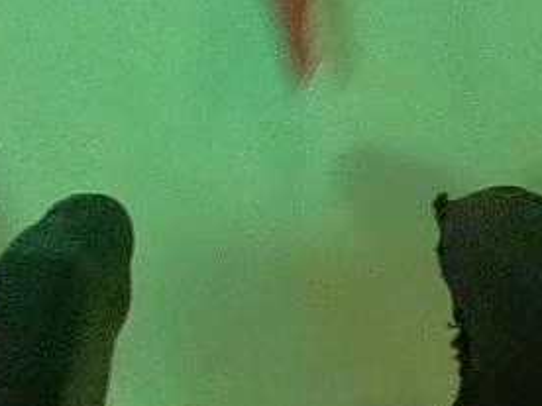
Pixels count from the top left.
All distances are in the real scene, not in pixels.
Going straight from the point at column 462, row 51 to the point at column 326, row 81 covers 28 mm.
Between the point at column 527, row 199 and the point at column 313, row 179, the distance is 63 mm.
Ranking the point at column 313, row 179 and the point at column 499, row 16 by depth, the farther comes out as the point at column 313, row 179.
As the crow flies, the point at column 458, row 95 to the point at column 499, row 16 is 16 mm.
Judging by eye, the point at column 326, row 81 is 143 mm from the camera.
